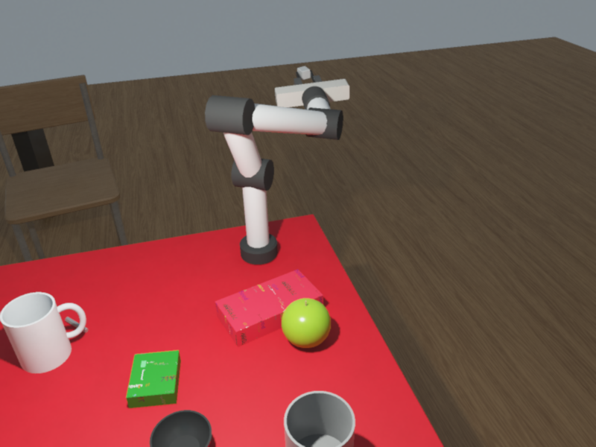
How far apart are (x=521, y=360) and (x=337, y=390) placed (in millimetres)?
1441

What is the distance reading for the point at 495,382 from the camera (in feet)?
6.312

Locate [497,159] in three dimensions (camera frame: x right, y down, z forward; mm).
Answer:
(1280, -414, 3402)

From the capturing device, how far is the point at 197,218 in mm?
2882

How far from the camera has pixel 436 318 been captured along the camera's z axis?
2.205m

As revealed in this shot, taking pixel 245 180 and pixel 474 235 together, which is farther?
pixel 474 235

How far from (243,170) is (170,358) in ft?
1.161

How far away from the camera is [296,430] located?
0.732 m

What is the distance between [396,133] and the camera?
12.336 ft

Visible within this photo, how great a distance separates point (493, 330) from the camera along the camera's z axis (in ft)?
7.025

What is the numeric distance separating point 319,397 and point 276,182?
8.341ft

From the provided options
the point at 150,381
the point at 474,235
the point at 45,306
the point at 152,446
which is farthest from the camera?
the point at 474,235

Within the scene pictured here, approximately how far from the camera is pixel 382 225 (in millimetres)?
2792

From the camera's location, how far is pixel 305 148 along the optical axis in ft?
11.768

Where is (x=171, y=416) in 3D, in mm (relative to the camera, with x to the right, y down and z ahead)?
(-181, 276, 757)

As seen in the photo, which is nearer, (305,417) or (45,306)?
(305,417)

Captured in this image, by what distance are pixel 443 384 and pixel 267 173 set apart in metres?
1.286
